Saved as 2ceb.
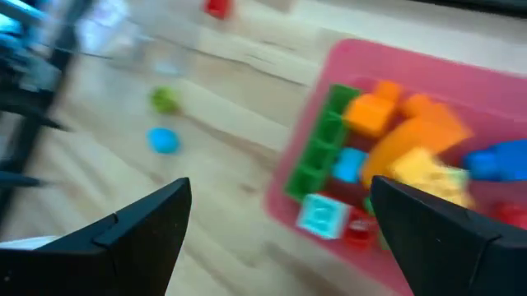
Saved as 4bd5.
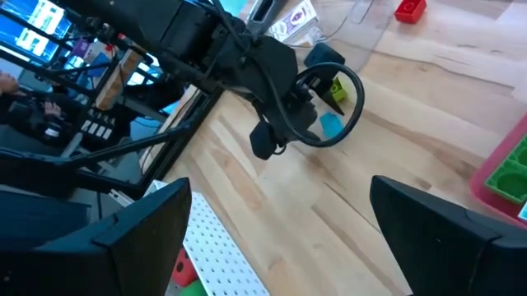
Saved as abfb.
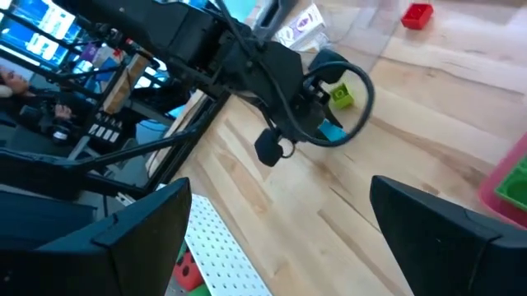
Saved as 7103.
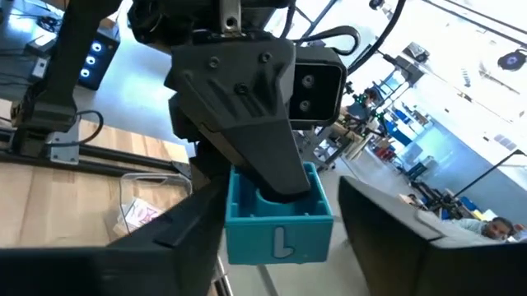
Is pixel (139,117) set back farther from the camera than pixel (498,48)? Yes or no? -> no
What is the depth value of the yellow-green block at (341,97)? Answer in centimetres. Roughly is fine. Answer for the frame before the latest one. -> Approximately 45cm.
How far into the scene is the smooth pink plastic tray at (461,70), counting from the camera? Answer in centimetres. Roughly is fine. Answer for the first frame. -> It's about 26cm away.
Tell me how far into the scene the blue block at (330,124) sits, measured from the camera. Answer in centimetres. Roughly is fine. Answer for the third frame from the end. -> About 42cm from the camera.
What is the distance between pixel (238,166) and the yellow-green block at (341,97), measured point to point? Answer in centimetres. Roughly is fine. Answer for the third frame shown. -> I'd say 26cm.
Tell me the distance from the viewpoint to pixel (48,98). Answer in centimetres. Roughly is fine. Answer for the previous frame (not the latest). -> Maybe 165cm.
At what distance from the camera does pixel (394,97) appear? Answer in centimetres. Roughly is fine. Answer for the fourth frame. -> That's 489cm.
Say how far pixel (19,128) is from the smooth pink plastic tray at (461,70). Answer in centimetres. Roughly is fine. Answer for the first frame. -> Roughly 81cm in a straight line.
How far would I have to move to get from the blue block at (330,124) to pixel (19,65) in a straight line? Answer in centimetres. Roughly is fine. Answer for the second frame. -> About 179cm apart.
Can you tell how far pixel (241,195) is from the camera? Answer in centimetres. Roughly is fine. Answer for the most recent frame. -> Pixel (241,195) sits about 10cm away.
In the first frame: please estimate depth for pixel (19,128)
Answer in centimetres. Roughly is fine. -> Roughly 59cm.
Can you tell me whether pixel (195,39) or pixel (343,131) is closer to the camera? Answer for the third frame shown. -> That's pixel (195,39).
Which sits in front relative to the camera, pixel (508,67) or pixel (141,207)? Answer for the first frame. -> Pixel (141,207) is closest.
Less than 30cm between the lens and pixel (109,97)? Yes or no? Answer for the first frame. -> no
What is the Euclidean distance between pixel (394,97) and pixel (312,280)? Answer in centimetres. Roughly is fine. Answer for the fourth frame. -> The distance is about 390cm.
